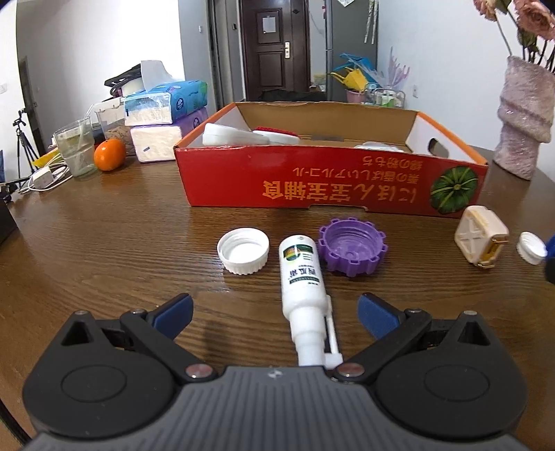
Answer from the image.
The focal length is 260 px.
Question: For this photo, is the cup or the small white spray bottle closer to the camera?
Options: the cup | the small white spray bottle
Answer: the small white spray bottle

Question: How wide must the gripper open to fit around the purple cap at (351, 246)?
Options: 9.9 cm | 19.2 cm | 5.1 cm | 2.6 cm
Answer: 5.1 cm

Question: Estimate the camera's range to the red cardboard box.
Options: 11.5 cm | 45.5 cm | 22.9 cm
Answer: 22.9 cm

